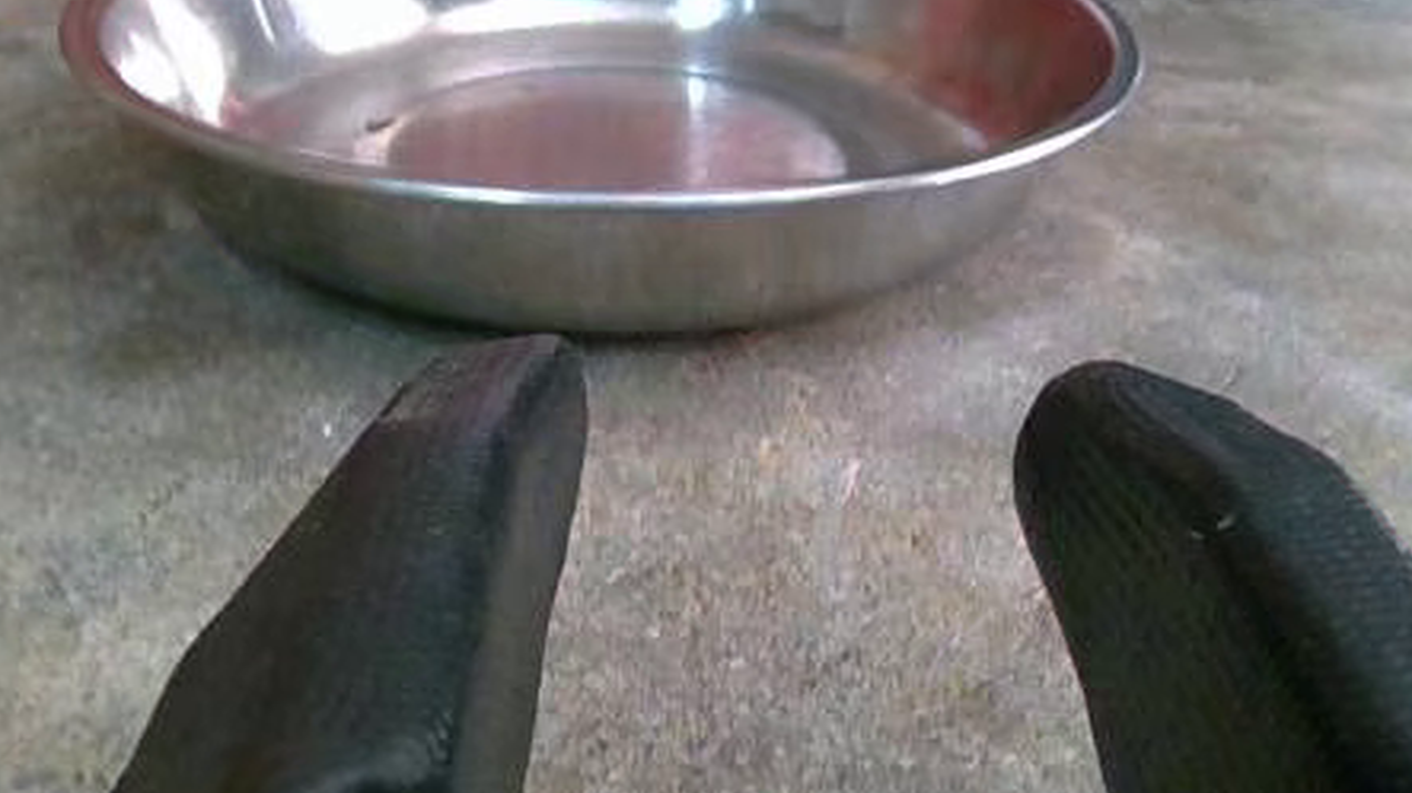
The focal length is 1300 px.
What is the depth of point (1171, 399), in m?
0.09
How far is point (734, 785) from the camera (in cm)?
11.3
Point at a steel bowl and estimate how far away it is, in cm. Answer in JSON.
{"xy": [584, 113], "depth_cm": 24.7}
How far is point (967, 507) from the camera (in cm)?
14.9
